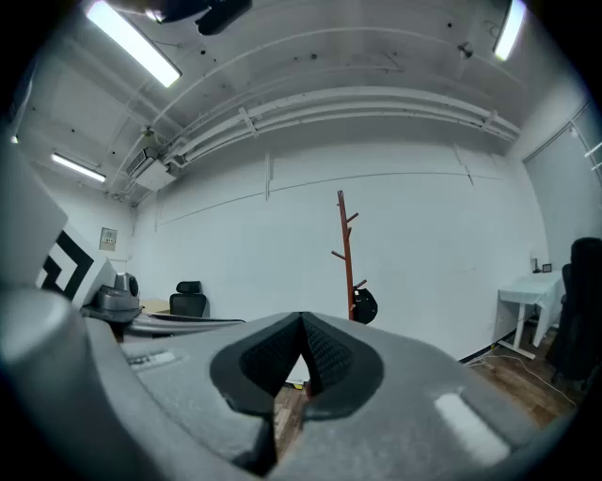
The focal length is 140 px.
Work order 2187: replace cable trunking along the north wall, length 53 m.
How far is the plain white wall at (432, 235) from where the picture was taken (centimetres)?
roughly 101.3 cm
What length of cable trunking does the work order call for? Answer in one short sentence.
The work order calls for 53 m of cable trunking.
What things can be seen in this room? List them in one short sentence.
There is a gripper, a coat stand with a dark item hanging on it, a white desk, dark chairs, ceiling pipes and strip lights.
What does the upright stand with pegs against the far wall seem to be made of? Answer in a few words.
Reddish-brown wood, by the look of it
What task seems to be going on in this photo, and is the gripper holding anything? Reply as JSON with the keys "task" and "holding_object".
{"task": "unclear; the gripper is just facing across a room", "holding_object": false}
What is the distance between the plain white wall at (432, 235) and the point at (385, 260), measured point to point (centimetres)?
roughly 52.8 cm
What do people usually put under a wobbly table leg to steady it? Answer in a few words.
A folded piece of paper or card
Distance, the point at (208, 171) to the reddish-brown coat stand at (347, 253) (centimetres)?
roughly 221.4 cm
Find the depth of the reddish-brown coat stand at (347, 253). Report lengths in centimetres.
roughly 71.7 cm
